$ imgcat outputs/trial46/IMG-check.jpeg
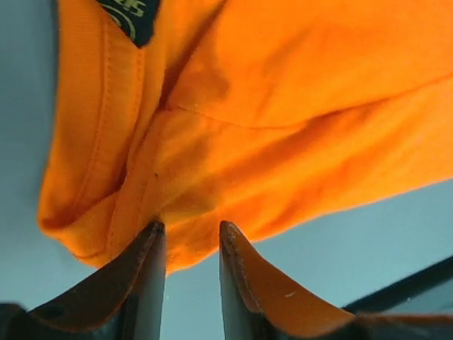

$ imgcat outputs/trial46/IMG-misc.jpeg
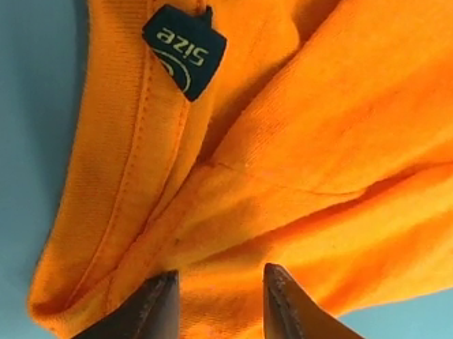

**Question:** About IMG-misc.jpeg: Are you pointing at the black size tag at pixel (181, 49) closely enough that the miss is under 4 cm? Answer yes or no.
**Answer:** No

